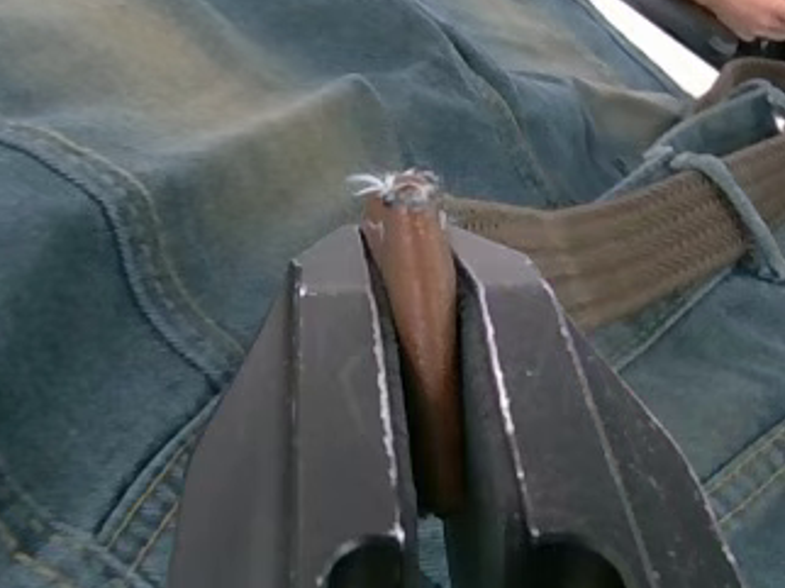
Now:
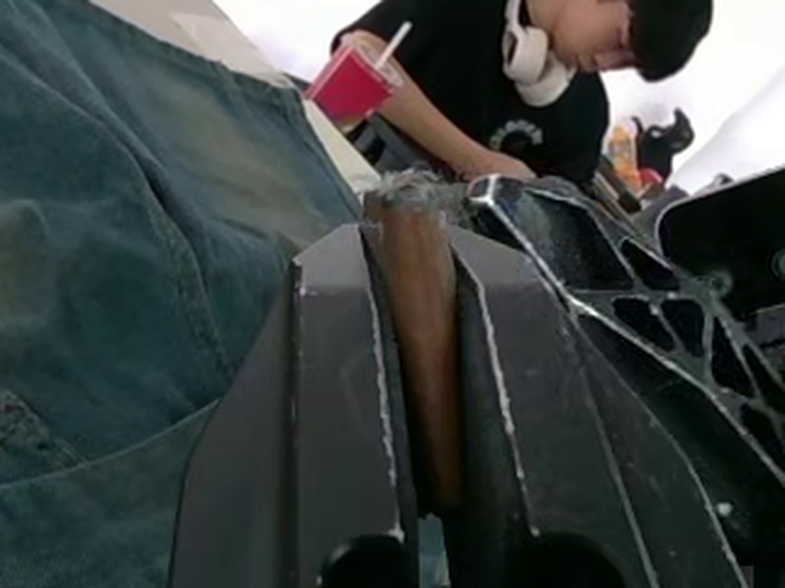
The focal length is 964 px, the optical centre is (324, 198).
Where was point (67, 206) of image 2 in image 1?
[383, 76]
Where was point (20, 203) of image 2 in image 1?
[348, 77]
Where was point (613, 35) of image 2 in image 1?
out of view
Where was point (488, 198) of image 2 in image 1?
moved
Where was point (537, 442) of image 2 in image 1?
on the gripper
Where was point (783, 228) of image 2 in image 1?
out of view
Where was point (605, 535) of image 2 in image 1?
on the gripper
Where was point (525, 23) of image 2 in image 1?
out of view
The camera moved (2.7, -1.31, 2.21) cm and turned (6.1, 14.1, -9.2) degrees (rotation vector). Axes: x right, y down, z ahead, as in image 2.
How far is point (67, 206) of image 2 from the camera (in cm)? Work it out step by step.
Match in image 1: (383, 76)
Lens distortion: small
Without the rotation = (383, 76) rotated by (-6.1, -14.1, 9.2) degrees = (156, 170)
Shift in x = 156 - 67 = 89 px
Pixels from centre = 156 - 324 = -168 px
Depth = (focal length × move right - pixels from centre × move ahead) / shift = (964 × 2.7 - (-168) × 2.21) / 89 = (2602.8 - (-371.28)) / 89 = 2974.08 / 89 = 33.4 cm
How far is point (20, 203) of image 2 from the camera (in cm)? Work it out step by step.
Match in image 1: (348, 77)
Lens distortion: small
Without the rotation = (348, 77) rotated by (-6.1, -14.1, 9.2) degrees = (120, 165)
Shift in x = 120 - 20 = 100 px
Pixels from centre = 120 - 324 = -204 px
Depth = (focal length × move right - pixels from centre × move ahead) / shift = (964 × 2.7 - (-204) × 2.21) / 100 = (2602.8 - (-450.84)) / 100 = 3053.64 / 100 = 30.5 cm
